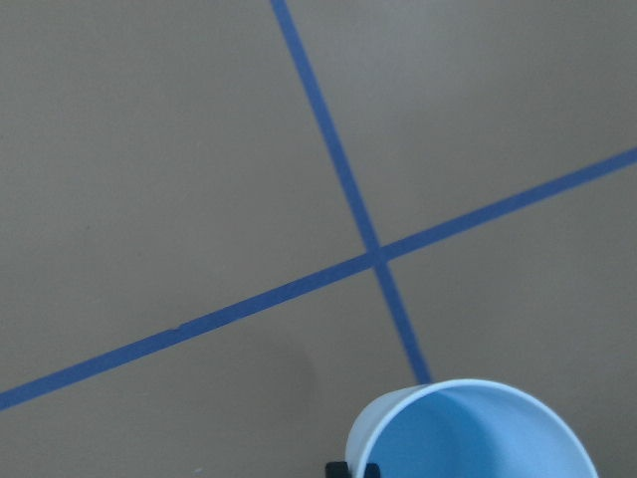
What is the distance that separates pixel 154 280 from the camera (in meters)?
0.287

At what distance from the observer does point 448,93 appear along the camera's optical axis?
1.042 ft

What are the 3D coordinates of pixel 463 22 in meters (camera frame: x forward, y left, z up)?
(0.325, -0.102, 0.154)

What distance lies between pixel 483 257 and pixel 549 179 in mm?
73

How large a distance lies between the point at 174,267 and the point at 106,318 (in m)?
0.051

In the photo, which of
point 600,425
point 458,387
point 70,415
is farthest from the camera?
point 600,425

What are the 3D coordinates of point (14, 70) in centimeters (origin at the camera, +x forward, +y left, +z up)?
(29.7, 19.7, 11.1)

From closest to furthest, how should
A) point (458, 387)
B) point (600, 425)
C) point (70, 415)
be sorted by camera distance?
point (458, 387)
point (70, 415)
point (600, 425)

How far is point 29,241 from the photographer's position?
0.932 feet

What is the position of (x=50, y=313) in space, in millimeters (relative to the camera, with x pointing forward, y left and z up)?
(280, 163, -44)

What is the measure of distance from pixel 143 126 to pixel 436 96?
196 millimetres

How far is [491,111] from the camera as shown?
12.53 inches

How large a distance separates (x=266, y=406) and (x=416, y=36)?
0.874 feet

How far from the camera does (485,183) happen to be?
31.1cm

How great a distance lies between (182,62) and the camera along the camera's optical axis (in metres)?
0.306

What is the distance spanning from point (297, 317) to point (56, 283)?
14.9 cm

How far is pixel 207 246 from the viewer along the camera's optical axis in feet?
0.959

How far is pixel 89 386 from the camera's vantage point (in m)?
0.276

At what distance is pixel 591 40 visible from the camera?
33.1 centimetres

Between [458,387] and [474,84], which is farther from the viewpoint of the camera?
[474,84]

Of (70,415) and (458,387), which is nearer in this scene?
(458,387)

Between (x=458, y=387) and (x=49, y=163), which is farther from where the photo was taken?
(x=49, y=163)

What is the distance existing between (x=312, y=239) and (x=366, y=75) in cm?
11.9
